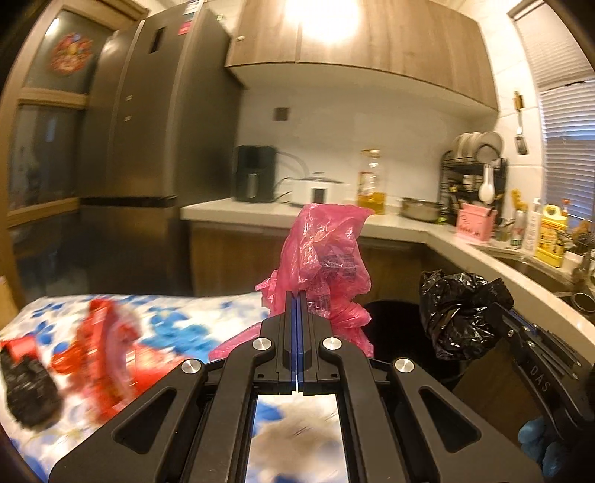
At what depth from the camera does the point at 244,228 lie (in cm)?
86.5

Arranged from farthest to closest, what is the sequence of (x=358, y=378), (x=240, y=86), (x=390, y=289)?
(x=240, y=86) → (x=390, y=289) → (x=358, y=378)

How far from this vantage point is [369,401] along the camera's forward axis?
0.168 feet

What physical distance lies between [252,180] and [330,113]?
64.3cm

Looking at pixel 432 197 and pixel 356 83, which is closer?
pixel 356 83

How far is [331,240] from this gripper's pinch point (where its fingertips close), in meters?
0.042

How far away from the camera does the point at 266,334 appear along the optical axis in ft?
0.289

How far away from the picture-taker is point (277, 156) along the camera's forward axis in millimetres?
1189

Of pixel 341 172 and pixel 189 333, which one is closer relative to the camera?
pixel 189 333

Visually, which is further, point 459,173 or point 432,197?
point 432,197

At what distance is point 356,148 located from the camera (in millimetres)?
1251

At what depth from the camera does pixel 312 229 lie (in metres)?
0.134

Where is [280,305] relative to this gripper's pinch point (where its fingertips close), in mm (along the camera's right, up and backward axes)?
(-8, 1, 8)

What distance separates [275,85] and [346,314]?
1452 mm

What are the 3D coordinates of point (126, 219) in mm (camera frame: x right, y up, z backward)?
(-716, 99, -775)

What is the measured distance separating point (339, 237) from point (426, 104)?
4.974 ft

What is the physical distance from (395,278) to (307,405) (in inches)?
27.74

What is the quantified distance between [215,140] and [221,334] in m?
0.990

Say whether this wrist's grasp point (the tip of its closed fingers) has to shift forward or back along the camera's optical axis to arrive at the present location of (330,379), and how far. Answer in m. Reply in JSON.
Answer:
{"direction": "back", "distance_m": 0.064}

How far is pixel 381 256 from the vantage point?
2.725ft

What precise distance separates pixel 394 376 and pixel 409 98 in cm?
150.7

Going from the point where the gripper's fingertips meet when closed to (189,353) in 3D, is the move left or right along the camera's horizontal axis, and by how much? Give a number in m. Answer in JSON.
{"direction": "left", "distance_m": 0.166}

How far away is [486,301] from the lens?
5.49 inches

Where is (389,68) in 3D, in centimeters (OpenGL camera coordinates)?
(44.8, 83.1, -79.1)

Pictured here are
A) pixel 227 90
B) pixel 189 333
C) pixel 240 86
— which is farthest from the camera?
pixel 240 86

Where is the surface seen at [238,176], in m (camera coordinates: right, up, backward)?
(-0.288, 0.337, -1.106)

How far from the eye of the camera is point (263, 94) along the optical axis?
4.001 feet
